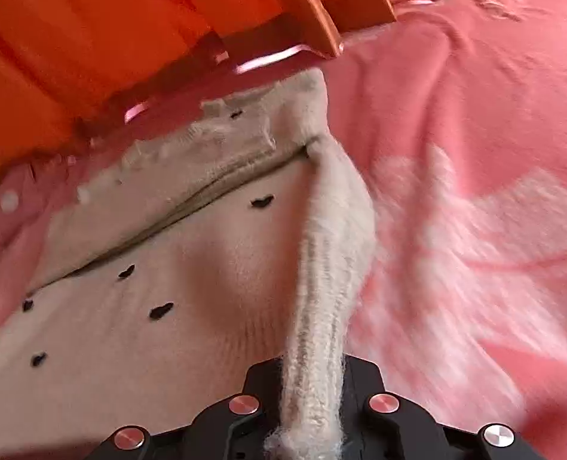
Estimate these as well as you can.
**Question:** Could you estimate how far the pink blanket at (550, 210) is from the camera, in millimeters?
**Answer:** Maybe 237 millimeters.

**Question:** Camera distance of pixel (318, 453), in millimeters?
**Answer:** Approximately 68 millimeters.

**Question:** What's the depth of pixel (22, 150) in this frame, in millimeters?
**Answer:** I'd estimate 674 millimeters.

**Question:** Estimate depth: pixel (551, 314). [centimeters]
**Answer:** Its depth is about 18.5 centimeters.

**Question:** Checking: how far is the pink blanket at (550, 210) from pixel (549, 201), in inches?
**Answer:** I'd say 0.4 inches.

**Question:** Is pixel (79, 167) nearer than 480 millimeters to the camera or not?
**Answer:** no

